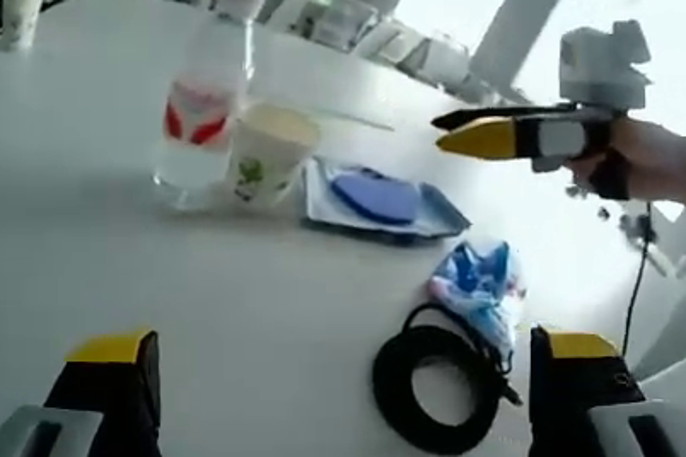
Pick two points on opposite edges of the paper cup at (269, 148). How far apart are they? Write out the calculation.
Physical size ≈ 9.0 cm
Endpoints: (243, 202), (288, 110)
Size in the image = √((288 - 243)² + (202 - 110)²) = 102 px
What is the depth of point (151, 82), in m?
0.433
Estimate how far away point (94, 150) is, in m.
0.282
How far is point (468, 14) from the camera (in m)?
3.258
